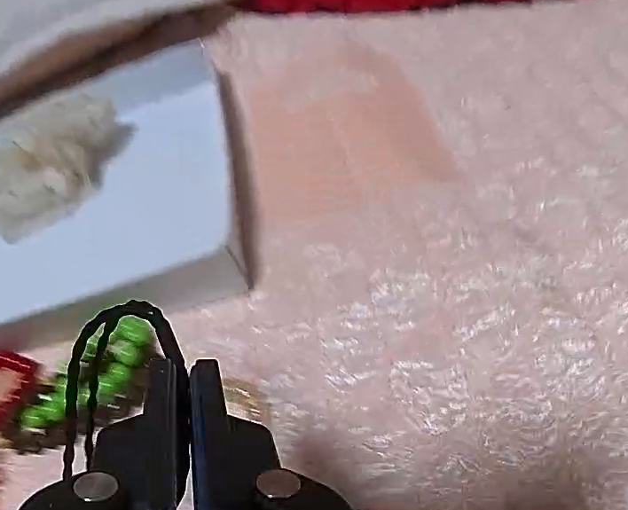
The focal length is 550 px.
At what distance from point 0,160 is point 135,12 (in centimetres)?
16.8

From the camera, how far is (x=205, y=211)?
11.43 inches

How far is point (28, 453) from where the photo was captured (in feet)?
0.694

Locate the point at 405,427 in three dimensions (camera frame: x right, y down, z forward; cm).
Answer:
(3.5, 6.1, 19.0)

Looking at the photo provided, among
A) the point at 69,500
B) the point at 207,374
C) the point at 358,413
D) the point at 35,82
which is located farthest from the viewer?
the point at 35,82

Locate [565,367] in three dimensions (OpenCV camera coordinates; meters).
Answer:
(0.097, 0.041, 0.189)

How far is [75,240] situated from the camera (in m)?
0.299

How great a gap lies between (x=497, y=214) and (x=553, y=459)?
11.4cm

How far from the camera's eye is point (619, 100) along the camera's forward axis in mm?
270

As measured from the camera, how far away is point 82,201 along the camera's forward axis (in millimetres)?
319

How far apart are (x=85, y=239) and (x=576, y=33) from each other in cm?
34.6

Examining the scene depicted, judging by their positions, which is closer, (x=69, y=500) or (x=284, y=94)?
(x=69, y=500)

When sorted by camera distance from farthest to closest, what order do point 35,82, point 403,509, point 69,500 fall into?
point 35,82, point 403,509, point 69,500

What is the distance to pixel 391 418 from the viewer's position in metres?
0.194

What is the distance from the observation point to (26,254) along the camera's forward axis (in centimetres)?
30.3

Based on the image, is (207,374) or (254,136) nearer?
(207,374)

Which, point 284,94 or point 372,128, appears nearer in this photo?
point 372,128

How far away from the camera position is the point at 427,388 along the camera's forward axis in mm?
199

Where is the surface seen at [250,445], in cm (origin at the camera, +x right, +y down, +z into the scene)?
(-1.0, 3.3, 9.1)

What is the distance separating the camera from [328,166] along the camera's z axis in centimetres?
28.8

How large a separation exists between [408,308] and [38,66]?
395 mm

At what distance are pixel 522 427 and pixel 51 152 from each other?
30.2 cm

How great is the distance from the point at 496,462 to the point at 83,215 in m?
0.266
